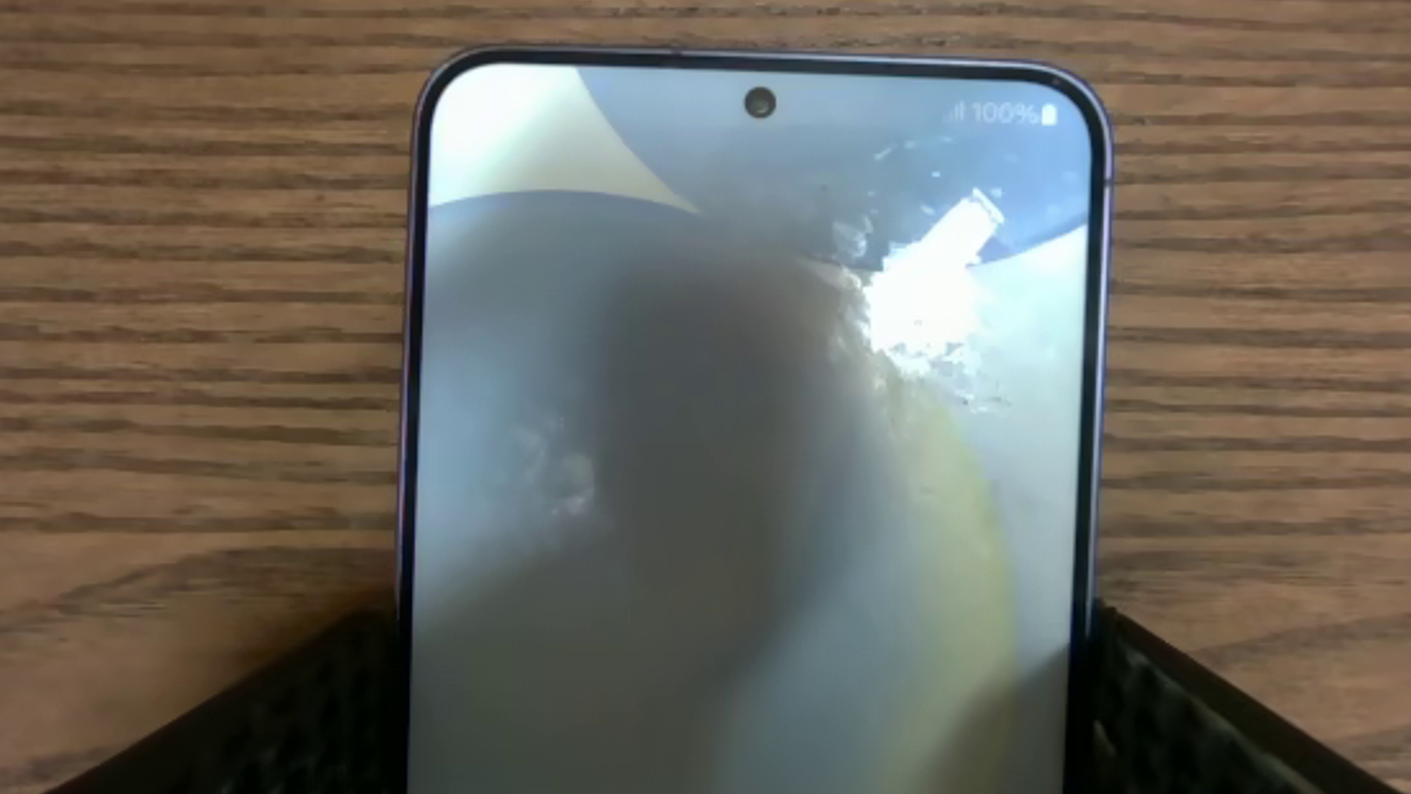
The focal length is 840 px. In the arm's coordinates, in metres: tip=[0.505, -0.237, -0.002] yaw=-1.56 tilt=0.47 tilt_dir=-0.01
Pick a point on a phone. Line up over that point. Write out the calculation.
Phone: pixel (754, 418)
Spot straight below the gripper: (708, 662)
Gap right in the picture ≈ 0.004 m
Gap up in the picture ≈ 0.028 m
Picture right, in the arm's axes = (cos(yaw), sin(yaw)) = (cos(-1.56), sin(-1.56)) = (0.011, -1.000)
Picture up, in the arm's axes = (-sin(yaw), cos(yaw)) = (1.000, 0.011)
Move = gap right · picture right + gap up · picture up = 0.004 · (0.011, -1.000) + 0.028 · (1.000, 0.011) = (0.028, -0.004) m
New position = tip + move = (0.505, -0.237) + (0.028, -0.004) = (0.533, -0.241) m
Distance to move = √(0.028² + (-0.004)²) = 0.028 m
Lined up before the move (within 0.02 m)? 0.028 ≥ 0.02, so no
